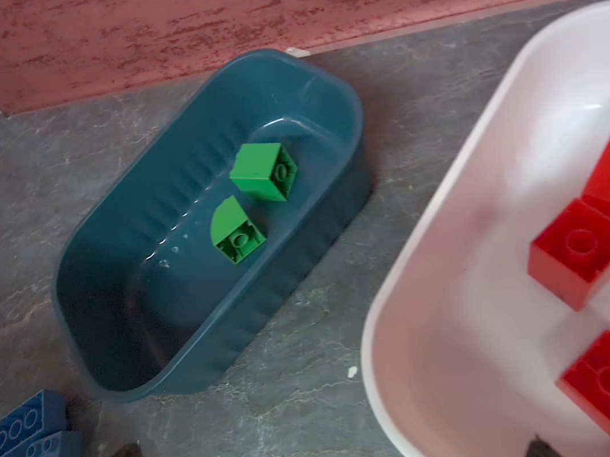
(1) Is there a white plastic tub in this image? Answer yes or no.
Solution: Yes
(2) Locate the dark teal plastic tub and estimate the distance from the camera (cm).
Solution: x=115, y=303, 33 centimeters
